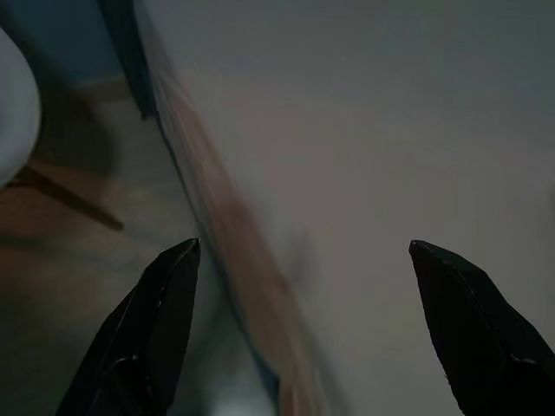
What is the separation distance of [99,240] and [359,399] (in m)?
0.769

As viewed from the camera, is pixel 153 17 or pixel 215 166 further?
pixel 153 17

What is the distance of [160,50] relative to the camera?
1.625 feet

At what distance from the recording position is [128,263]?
0.839m

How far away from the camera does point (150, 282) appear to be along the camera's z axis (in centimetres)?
8.1

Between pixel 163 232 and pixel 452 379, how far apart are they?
83.7cm

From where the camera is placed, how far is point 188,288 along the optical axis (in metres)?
0.098

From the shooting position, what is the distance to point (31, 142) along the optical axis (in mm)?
462

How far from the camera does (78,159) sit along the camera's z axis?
2.991 ft

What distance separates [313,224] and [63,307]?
2.488 ft

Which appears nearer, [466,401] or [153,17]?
[466,401]

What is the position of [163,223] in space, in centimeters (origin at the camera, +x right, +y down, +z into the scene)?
(-27.2, 3.8, 86.9)

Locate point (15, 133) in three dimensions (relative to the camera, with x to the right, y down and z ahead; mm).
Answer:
(-332, -95, 456)

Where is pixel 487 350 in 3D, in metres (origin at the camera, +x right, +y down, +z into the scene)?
(0.043, 0.029, 0.071)

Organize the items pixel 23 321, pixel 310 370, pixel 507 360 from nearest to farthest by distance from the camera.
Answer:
pixel 507 360, pixel 310 370, pixel 23 321

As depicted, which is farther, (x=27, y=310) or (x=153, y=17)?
(x=27, y=310)

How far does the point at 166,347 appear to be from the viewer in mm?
78

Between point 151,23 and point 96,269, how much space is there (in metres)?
0.574

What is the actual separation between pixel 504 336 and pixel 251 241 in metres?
0.256

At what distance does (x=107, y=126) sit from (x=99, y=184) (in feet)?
0.592

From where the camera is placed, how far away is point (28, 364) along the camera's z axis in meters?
0.813

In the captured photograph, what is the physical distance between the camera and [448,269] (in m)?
0.088

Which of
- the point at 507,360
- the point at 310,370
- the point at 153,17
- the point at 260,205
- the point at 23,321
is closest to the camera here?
the point at 507,360
